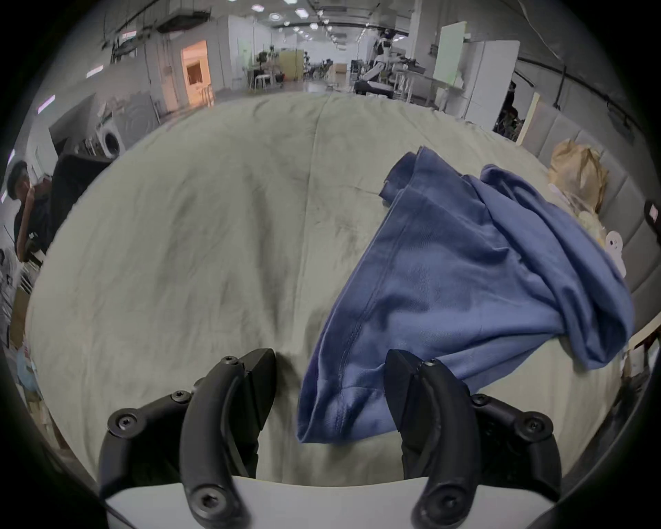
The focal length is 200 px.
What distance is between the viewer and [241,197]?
6.70 inches

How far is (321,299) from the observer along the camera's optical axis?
0.12m

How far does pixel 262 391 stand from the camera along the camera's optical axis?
95mm

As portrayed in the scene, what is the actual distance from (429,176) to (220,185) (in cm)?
22.3

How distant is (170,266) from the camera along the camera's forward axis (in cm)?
12.5

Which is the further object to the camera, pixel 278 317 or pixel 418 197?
pixel 418 197

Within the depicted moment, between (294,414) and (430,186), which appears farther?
(430,186)

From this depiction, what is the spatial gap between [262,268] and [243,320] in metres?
0.04

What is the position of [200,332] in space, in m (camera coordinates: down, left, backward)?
(0.041, 0.080, -0.100)

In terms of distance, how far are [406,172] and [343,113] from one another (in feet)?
1.03

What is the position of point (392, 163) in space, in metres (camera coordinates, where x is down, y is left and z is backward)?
(-0.130, -0.079, -0.221)

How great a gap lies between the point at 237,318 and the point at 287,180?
143 mm

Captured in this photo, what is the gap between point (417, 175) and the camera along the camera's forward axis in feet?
0.57

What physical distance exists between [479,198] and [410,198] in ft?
0.30

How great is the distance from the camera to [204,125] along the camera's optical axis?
1.168 feet

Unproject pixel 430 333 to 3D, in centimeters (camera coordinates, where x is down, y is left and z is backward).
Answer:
(5.1, -7.4, -12.9)

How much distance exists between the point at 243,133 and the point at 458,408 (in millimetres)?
431

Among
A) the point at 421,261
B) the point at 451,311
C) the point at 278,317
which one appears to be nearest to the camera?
the point at 278,317

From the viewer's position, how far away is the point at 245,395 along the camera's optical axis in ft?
0.25

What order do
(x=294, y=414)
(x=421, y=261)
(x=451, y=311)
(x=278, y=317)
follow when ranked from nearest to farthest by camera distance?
(x=294, y=414) → (x=278, y=317) → (x=451, y=311) → (x=421, y=261)

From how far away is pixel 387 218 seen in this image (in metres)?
0.18

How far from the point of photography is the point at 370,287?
14.4 centimetres

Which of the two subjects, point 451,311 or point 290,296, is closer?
point 290,296
